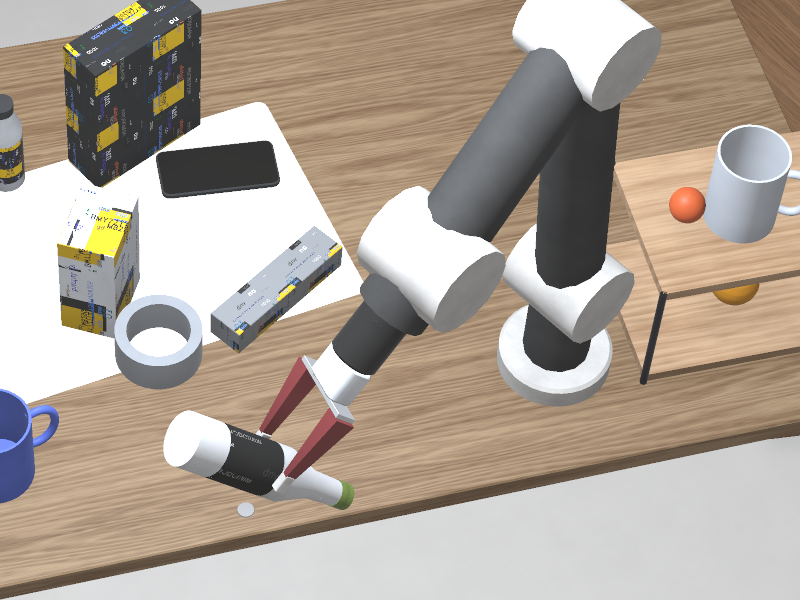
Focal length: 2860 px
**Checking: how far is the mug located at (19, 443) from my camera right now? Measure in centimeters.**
320

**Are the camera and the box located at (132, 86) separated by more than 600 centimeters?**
No.

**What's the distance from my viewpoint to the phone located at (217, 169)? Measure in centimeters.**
357

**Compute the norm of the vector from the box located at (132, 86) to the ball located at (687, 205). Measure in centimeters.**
68

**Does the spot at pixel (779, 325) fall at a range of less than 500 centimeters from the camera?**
Yes.

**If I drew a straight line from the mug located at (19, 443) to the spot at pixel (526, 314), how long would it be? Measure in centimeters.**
64

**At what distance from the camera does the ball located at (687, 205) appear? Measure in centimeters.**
332

